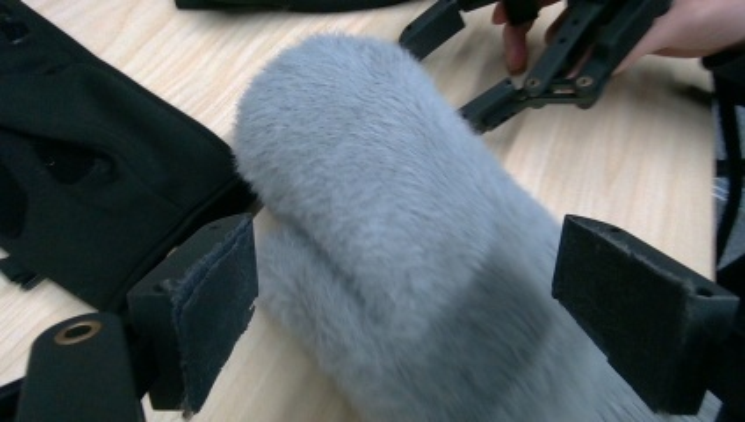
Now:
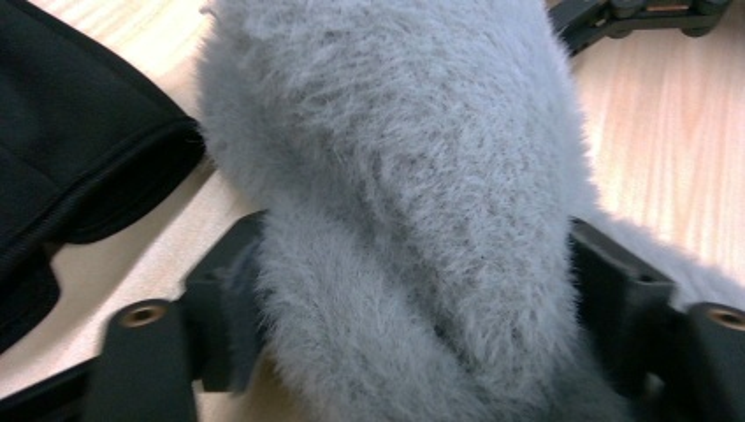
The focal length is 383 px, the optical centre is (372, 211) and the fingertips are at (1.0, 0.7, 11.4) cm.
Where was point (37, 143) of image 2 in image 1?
[167, 184]
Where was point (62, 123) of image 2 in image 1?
[180, 173]
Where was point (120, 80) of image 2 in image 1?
[211, 145]
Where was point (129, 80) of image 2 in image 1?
[216, 145]
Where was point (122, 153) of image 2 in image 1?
[217, 191]
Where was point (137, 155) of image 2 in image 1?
[224, 193]
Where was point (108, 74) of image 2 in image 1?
[204, 142]
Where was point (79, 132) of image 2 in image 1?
[191, 178]
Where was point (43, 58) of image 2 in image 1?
[167, 133]
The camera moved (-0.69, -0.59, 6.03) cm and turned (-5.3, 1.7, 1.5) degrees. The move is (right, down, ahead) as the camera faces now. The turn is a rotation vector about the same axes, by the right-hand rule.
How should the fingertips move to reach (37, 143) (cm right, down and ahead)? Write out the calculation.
Match in image 1: (167, 184)
Lens distortion: small
With the camera's turn undone = (167, 184) rotated by (5.3, -1.7, -1.5) degrees = (149, 153)
Disparity in x = 149 - 37 = 112 px
Pixels from centre = 149 - 372 = -223 px
Depth = (focal length * move right - pixels from centre * move ahead) / disparity = (383 * (-0.69) - (-223) * 6.03) / 112 = (-264.27 - (-1344.69)) / 112 = 1080.42 / 112 = 9.6 cm
Right of the camera = (x - centre x) * depth / focal length = (37 - 372) * 9.6 / 383 = -8.4 cm
Down from the camera = (y - centre y) * depth / focal length = (143 - 211) * 9.6 / 383 = -1.7 cm
From the fingertips = (right, down, depth) - fingertips = (-8.4, -1.7, 9.6) - (1.0, 0.7, 11.4) = (-9.4, -2.4, -1.8) cm
Between the fingers? no
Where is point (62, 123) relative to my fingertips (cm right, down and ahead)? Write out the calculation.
Match in image 1: (180, 173)
Lens distortion: small
With the camera's turn undone = (180, 173) rotated by (5.3, -1.7, -1.5) degrees = (161, 141)
Disparity in x = 161 - 62 = 99 px
Pixels from centre = 161 - 372 = -211 px
Depth = (focal length * move right - pixels from centre * move ahead) / disparity = (383 * (-0.69) - (-211) * 6.03) / 99 = (-264.27 - (-1272.33)) / 99 = 1008.06 / 99 = 10.2 cm
Right of the camera: about -8.4 cm
Down from the camera: about -2.4 cm
From the fingertips = (right, down, depth) - fingertips = (-8.4, -2.4, 10.2) - (1.0, 0.7, 11.4) = (-9.4, -3.1, -1.2) cm
Between the fingers? no
